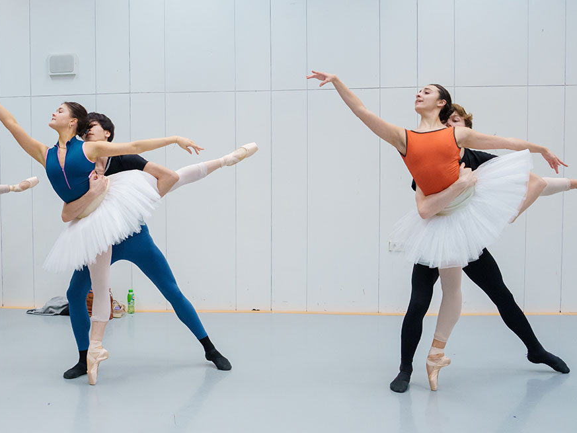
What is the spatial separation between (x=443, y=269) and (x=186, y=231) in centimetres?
266

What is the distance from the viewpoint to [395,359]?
3275 millimetres

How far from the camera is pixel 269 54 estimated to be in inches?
181

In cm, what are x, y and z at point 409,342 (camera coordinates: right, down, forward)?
(65, 68, 277)

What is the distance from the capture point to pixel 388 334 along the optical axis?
3.87 m

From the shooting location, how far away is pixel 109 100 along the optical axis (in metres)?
4.77

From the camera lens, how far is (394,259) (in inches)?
181

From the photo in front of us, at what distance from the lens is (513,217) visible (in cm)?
261

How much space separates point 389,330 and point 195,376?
5.44 ft

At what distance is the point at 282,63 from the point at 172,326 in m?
2.46

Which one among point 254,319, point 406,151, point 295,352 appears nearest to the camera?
point 406,151

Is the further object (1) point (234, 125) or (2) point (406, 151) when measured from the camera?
(1) point (234, 125)

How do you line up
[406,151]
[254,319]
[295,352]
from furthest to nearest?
[254,319] → [295,352] → [406,151]

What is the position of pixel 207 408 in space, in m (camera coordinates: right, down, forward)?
(-0.39, 0.93, 2.51)

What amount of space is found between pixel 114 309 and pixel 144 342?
0.98 meters

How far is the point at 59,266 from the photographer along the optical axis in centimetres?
272

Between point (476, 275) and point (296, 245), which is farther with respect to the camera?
point (296, 245)

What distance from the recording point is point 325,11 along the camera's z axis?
14.9 feet

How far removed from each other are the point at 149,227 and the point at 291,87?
1.80 m

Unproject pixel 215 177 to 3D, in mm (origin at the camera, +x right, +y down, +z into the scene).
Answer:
(-662, -356, 4710)

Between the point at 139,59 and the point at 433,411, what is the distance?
3861 millimetres

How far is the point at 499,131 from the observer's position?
4482 mm

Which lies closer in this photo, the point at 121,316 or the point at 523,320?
the point at 523,320
